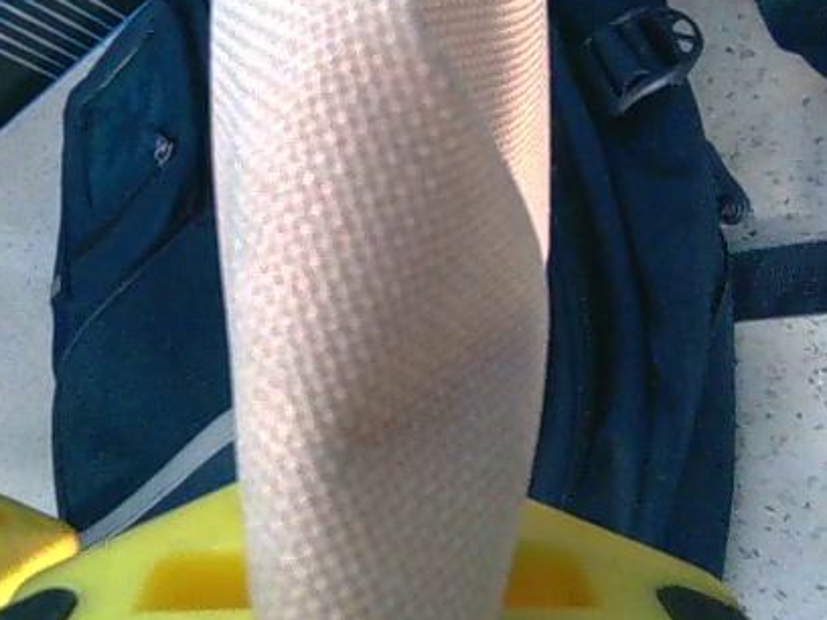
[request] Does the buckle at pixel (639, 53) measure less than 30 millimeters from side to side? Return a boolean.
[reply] false
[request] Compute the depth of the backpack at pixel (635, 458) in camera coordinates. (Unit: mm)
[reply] roughly 209 millimeters
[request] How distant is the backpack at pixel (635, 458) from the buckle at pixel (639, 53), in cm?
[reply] roughly 13.2 centimeters
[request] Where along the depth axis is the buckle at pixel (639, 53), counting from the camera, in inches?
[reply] roughly 10.4 inches
